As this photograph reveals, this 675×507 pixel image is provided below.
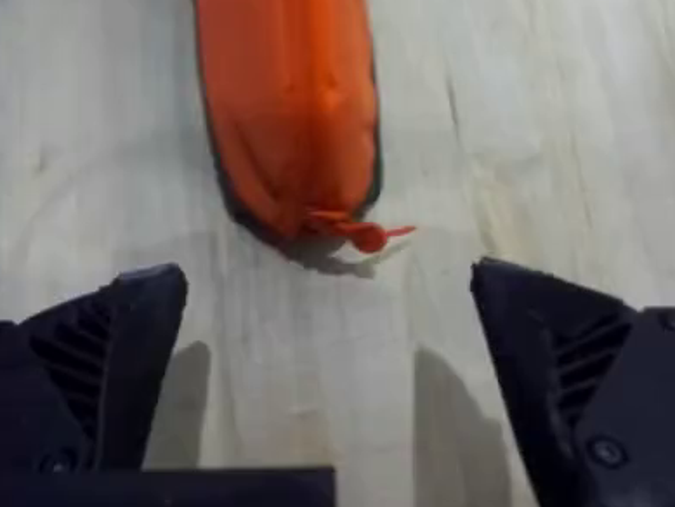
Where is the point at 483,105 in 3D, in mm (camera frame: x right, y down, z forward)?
(79, -81, 345)

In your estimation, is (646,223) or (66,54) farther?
(646,223)

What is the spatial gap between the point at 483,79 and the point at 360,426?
0.198 metres

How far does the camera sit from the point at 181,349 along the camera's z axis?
0.285 m

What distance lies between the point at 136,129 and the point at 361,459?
0.190 meters

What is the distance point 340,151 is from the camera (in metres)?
0.245

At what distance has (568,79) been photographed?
359 millimetres

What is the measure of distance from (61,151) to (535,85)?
0.253 m

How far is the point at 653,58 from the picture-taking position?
1.223 ft

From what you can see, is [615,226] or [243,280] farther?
[615,226]

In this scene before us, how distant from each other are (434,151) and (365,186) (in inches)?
2.93

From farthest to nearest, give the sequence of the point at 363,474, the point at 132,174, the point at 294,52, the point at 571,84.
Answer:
1. the point at 571,84
2. the point at 132,174
3. the point at 363,474
4. the point at 294,52

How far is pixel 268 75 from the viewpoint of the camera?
0.240 metres

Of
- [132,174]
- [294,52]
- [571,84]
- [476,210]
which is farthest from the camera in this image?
[571,84]

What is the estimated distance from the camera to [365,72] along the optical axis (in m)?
0.259

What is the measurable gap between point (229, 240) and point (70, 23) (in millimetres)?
142

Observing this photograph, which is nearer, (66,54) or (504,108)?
(66,54)

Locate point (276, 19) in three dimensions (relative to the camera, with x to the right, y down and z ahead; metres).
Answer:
(-0.023, -0.089, 0.238)

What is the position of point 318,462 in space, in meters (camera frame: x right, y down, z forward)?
(-0.009, 0.092, 0.282)

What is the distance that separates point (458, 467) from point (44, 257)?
21.1cm

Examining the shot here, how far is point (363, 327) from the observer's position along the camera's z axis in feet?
0.989

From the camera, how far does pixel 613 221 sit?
0.339 m

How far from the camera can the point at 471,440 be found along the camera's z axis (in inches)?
11.62
